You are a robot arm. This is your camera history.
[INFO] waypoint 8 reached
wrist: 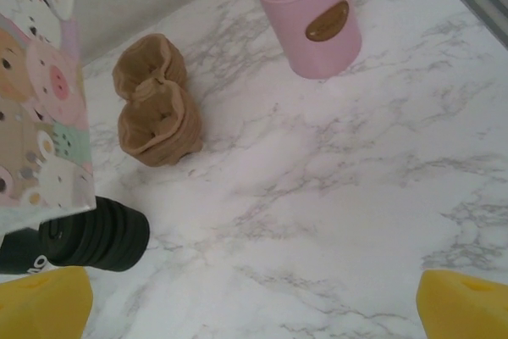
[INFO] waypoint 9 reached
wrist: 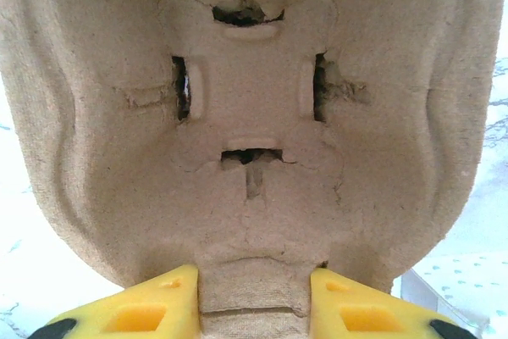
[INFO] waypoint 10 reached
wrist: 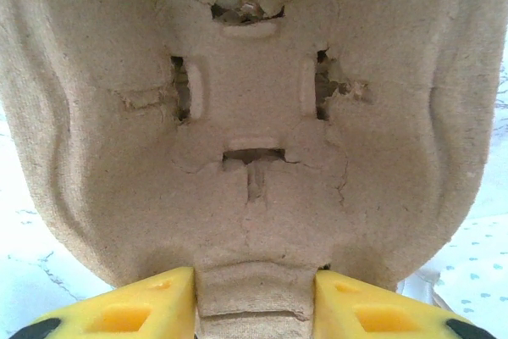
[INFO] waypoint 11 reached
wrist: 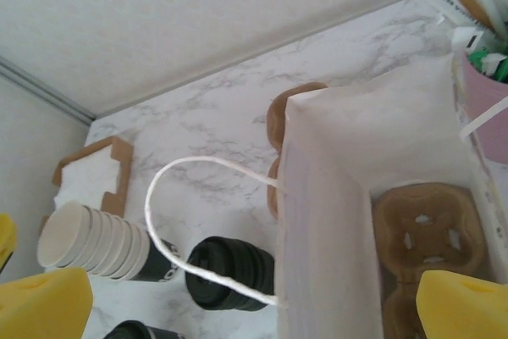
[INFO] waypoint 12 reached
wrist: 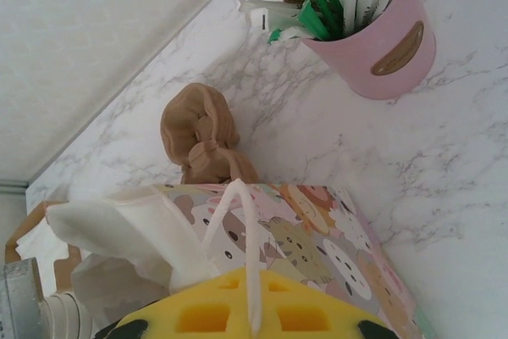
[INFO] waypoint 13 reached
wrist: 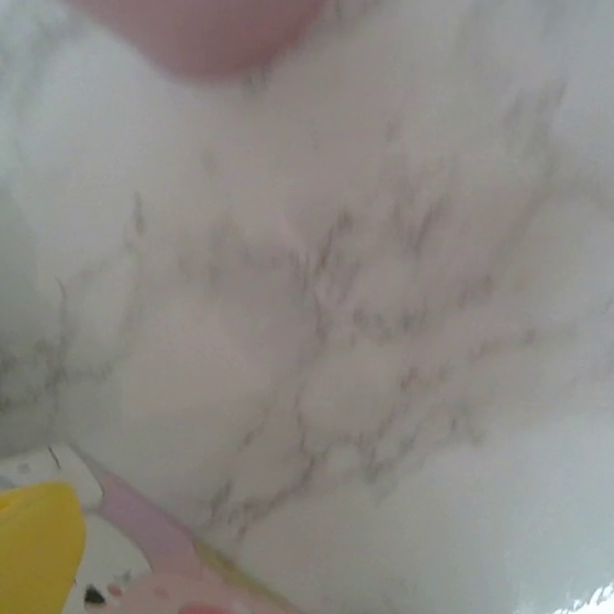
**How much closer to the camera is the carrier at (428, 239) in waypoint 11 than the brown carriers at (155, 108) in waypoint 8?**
9.3cm

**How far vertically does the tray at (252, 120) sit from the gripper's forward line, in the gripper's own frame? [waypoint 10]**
3.5cm up

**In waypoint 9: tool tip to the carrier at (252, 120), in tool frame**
0.1cm to the left, 3.7cm up, 3.4cm forward

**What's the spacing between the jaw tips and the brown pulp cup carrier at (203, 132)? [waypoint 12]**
42.0cm

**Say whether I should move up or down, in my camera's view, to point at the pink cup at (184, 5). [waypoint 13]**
up

